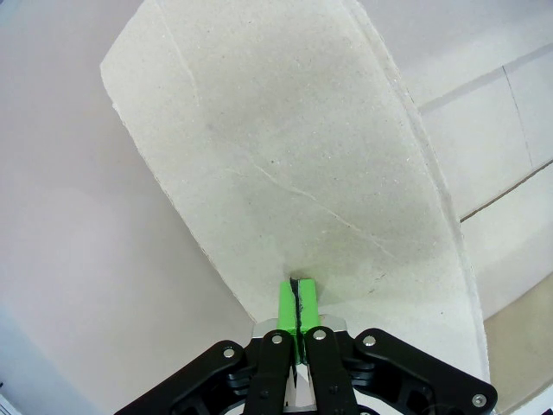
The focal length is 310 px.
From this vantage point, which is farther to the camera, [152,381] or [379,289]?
[152,381]

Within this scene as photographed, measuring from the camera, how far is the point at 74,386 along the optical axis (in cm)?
31.6

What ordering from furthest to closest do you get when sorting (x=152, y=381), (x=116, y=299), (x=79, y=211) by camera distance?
(x=152, y=381) > (x=116, y=299) > (x=79, y=211)

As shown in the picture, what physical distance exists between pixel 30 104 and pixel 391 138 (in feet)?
0.90

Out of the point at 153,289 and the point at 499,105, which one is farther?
the point at 153,289

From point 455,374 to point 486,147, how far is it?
0.19 meters

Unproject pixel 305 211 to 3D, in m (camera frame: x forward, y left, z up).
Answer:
(0.130, -0.013, 0.000)

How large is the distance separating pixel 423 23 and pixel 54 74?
11.00 inches

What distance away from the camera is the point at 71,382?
0.31 m

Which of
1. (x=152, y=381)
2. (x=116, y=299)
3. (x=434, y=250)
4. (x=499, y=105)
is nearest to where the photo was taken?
(x=434, y=250)

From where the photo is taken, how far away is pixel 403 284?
0.13 metres

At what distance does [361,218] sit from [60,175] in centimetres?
23.6

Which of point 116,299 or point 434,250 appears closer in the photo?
point 434,250

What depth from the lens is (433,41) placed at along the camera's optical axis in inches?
6.82

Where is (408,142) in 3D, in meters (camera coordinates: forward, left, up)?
(0.101, -0.047, 0.024)

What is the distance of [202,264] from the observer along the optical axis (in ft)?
0.78

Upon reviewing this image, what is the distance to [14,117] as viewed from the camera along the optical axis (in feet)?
0.66

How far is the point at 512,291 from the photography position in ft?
0.78

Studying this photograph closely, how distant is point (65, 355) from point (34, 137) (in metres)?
0.26

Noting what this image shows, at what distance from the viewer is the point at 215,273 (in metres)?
0.24

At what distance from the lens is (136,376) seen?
11.48 inches

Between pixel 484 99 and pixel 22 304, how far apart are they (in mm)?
503

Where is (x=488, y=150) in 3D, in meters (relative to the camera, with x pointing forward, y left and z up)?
(0.197, -0.164, 0.047)
